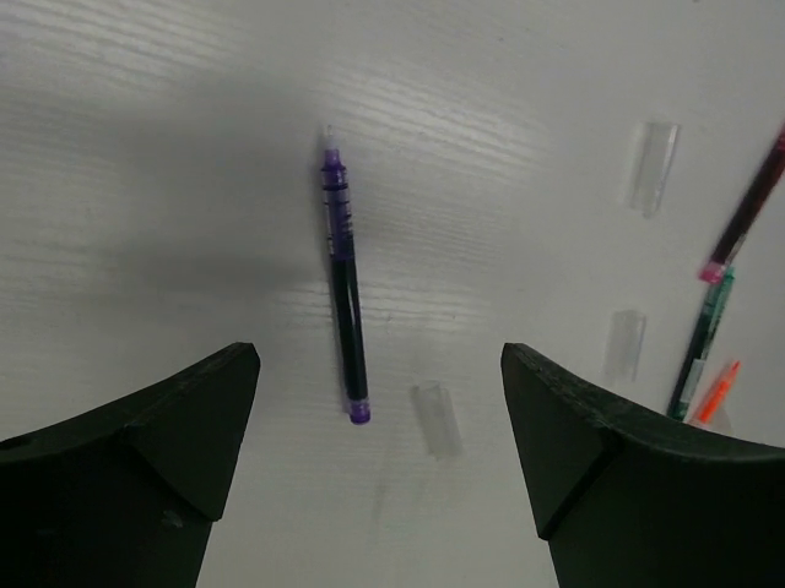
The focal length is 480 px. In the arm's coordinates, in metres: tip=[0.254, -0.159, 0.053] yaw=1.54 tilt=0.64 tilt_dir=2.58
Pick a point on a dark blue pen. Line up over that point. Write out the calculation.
Dark blue pen: at (344, 294)
Spot straight below the gripper: (342, 307)
Error right in the picture ≈ 0.001 m
Error up in the picture ≈ 0.006 m
Picture right, in the arm's axes = (cos(yaw), sin(yaw)) = (cos(1.54), sin(1.54)) = (0.031, 1.000)
Picture up, in the arm's axes = (-sin(yaw), cos(yaw)) = (-1.000, 0.031)
Move = error right * picture right + error up * picture up = 0.001 * (0.031, 1.000) + 0.006 * (-1.000, 0.031) = (-0.006, 0.001) m
Target = tip + move = (0.254, -0.159) + (-0.006, 0.001) = (0.248, -0.158) m
Length of the move = sqrt((-0.006)^2 + 0.001^2) = 0.006 m
Lined up before moving (within 0.02 m)? 0.006 < 0.02, so yes
